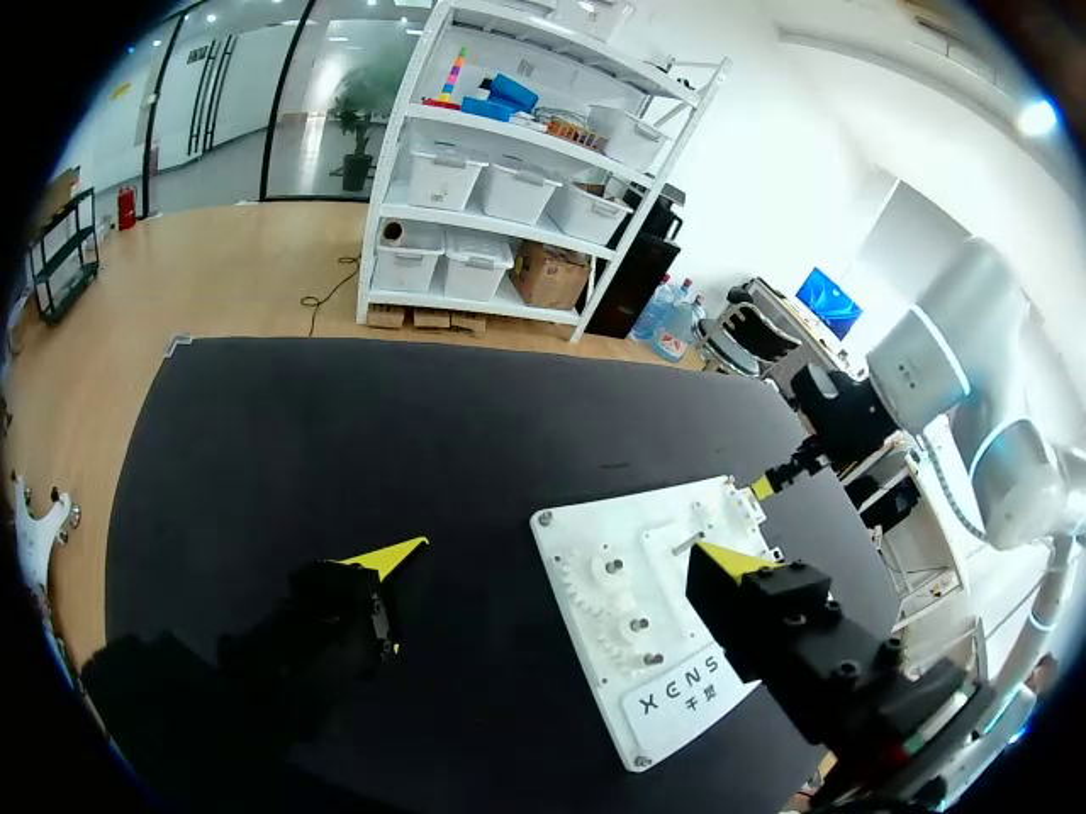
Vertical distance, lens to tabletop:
26.4 cm
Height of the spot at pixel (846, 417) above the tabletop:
20.4 cm
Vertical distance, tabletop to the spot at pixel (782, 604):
21.9 cm
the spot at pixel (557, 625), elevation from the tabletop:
0.0 cm
